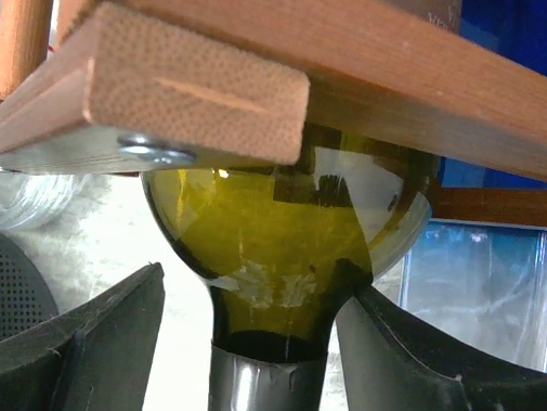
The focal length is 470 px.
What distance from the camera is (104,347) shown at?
0.309 feet

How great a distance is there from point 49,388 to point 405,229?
2.94 inches

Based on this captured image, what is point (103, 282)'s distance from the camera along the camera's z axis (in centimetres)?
28.8

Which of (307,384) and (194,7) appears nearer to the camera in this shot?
(194,7)

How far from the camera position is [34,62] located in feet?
0.41

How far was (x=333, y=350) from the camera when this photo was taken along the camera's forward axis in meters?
0.26

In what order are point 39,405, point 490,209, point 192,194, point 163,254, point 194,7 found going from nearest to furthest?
1. point 194,7
2. point 39,405
3. point 192,194
4. point 490,209
5. point 163,254

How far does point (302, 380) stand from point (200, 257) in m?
0.04

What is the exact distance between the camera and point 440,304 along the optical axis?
0.18m

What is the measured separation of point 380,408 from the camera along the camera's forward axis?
85 millimetres

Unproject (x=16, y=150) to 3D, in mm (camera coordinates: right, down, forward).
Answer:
(-36, -8, 66)

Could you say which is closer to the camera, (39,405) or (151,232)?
(39,405)

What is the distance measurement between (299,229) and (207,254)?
20 millimetres

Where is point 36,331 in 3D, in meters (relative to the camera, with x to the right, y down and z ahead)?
(-0.046, 0.025, 0.090)

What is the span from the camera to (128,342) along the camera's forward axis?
109 millimetres

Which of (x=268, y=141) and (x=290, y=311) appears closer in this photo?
(x=268, y=141)

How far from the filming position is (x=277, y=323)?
0.10 m

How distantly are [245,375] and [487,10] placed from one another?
206 millimetres

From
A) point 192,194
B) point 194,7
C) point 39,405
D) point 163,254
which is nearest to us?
point 194,7

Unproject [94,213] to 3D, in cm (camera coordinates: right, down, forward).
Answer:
(-11.2, 0.5, 29.2)

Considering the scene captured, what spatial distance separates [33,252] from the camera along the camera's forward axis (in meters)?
0.30

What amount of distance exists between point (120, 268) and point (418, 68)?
26.6 centimetres

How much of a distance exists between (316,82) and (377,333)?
0.190ft
